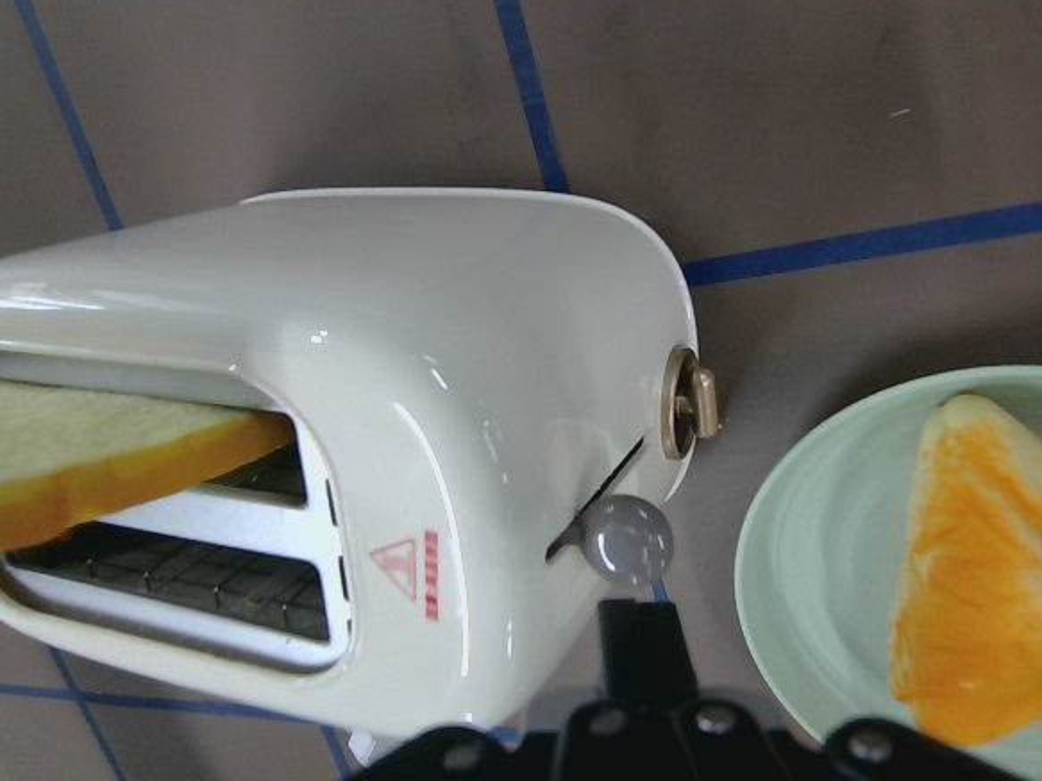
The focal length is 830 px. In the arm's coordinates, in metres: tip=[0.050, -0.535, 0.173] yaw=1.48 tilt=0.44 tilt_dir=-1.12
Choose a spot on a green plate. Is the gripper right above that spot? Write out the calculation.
Green plate: pixel (819, 553)
Where the gripper would land: (780, 356)
Error right in the image ≈ 0.020 m
Error up in the image ≈ -0.081 m
Image right, in the arm's axes = (cos(yaw), sin(yaw)) = (cos(1.48), sin(1.48)) = (0.091, 0.996)
Image up, in the arm's axes = (-sin(yaw), cos(yaw)) = (-0.996, 0.091)
Move = error right × image right + error up × image up = 0.020 × (0.091, 0.996) + (-0.081) × (-0.996, 0.091) = (0.082, 0.013) m
Goal = tip + move = (0.050, -0.535) + (0.082, 0.013) = (0.132, -0.522) m
Length of the move = √(0.082² + 0.013²) = 0.083 m
Lined up (within 0.02 m)? 0.083 ≥ 0.02, so no
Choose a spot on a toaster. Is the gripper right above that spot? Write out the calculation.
Toaster: pixel (467, 351)
Where the gripper would land: (780, 356)
Error right in the image ≈ -0.048 m
Error up in the image ≈ 0.047 m
Image right, in the arm's axes = (cos(yaw), sin(yaw)) = (cos(1.48), sin(1.48)) = (0.091, 0.996)
Image up, in the arm's axes = (-sin(yaw), cos(yaw)) = (-0.996, 0.091)
Move = error right × image right + error up × image up = -0.048 × (0.091, 0.996) + 0.047 × (-0.996, 0.091) = (-0.051, -0.044) m
Goal = tip + move = (0.050, -0.535) + (-0.051, -0.044) = (-0.001, -0.579) m
Length of the move = √((-0.051)² + (-0.044)²) = 0.067 m
Lined up (within 0.02 m)? 0.067 ≥ 0.02, so no
